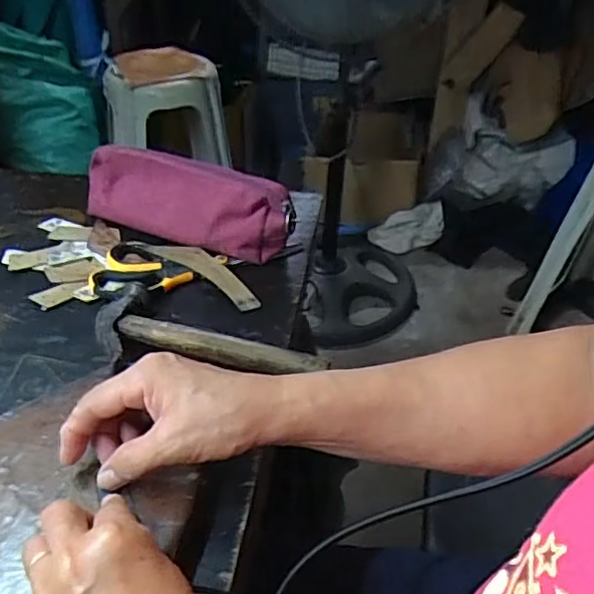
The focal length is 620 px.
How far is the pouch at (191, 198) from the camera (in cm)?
61.6
